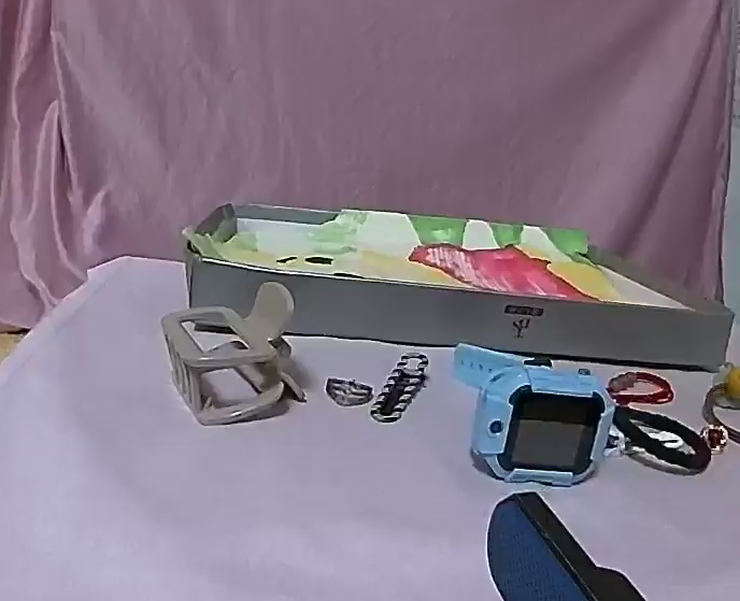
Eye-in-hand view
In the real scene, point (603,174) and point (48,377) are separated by 118.1 cm, point to point.
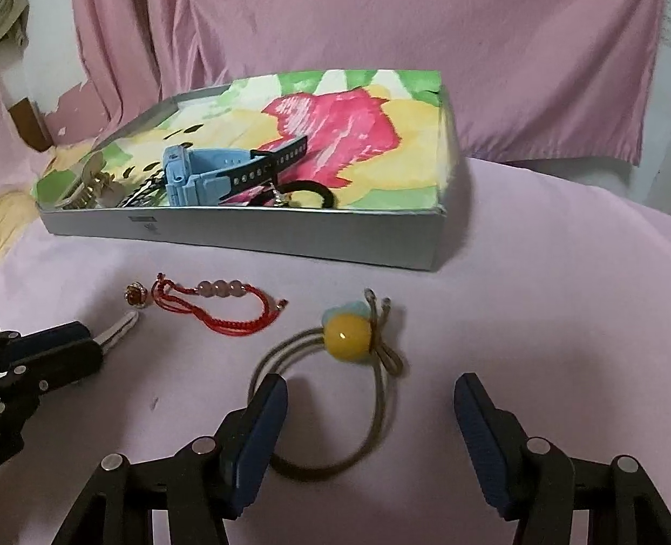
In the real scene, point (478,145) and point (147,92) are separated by 138.5 cm, point to point.
